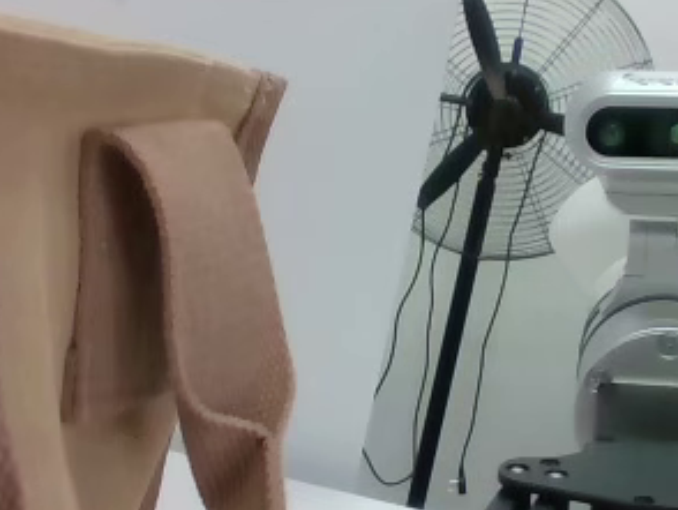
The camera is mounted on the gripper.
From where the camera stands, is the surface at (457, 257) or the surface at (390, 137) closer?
The surface at (390, 137).
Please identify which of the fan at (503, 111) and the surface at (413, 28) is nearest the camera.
The surface at (413, 28).
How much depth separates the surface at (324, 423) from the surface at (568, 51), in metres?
~1.74 metres.
